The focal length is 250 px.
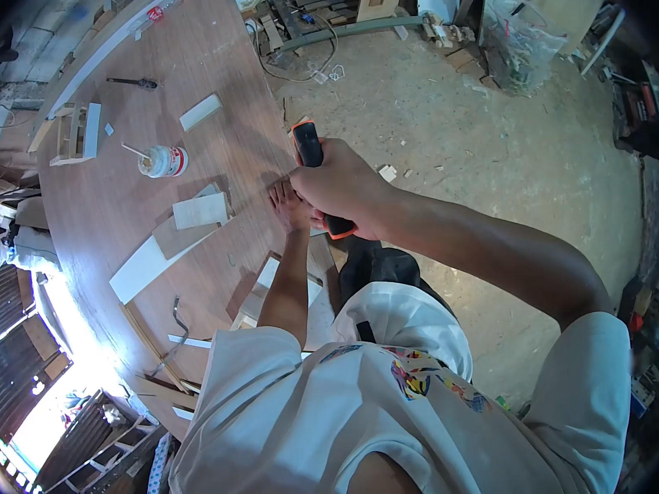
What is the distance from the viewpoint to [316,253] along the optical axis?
2.099 feet

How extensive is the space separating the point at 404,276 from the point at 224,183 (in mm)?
486

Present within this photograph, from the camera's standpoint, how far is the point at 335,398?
0.216m

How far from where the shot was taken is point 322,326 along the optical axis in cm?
67.9

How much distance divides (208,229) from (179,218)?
0.086m

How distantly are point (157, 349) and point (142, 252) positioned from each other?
0.409 meters

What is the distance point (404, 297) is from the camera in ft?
1.596

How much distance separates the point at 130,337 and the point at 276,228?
0.800 meters

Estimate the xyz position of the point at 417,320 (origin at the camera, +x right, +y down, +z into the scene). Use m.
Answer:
(0.184, 0.151, 0.492)

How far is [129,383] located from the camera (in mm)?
842

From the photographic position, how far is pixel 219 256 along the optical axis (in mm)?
646

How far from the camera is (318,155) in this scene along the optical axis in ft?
0.747

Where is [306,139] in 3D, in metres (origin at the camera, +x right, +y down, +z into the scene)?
(-0.021, -0.101, 0.223)

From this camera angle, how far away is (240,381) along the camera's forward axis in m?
0.219

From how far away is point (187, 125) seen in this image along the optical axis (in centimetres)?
52.8

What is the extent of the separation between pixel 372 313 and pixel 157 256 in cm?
60.8

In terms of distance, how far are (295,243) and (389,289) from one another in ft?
0.697

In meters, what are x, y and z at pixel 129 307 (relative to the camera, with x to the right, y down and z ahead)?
(-0.741, 0.219, 0.704)
